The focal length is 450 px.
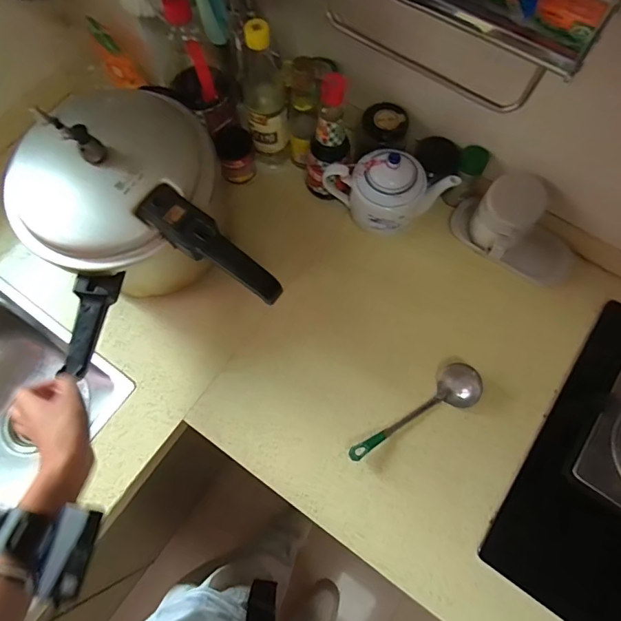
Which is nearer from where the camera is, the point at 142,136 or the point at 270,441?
the point at 142,136

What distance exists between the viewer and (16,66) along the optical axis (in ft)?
2.390

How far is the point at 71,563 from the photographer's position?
0.364 meters

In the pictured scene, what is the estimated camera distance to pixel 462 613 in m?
0.567

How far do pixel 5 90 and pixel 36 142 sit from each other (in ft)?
0.919

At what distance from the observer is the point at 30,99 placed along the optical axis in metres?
0.778

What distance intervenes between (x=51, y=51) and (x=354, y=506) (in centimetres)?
86.7

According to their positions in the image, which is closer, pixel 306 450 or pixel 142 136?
pixel 142 136

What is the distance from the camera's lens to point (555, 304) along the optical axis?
0.691 meters

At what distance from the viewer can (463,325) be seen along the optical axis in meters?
0.711

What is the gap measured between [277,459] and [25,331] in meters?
0.557

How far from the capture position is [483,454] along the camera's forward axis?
63.0 centimetres

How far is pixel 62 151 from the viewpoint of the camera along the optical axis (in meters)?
0.551

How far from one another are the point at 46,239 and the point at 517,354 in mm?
662

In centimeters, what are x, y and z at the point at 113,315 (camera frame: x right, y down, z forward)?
(-31.1, 0.8, 70.9)

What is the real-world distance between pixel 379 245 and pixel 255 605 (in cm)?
56.0

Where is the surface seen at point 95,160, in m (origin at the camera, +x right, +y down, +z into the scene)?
(-0.256, -0.179, 0.535)

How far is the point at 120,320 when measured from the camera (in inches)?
27.69

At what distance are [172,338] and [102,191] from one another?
0.246 meters

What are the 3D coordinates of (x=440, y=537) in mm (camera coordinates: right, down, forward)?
(175, 304, 602)

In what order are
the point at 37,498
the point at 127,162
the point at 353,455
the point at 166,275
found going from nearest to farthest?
the point at 37,498 → the point at 127,162 → the point at 353,455 → the point at 166,275

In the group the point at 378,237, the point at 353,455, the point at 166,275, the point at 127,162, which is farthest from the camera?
the point at 378,237

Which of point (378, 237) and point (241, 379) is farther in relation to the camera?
point (378, 237)
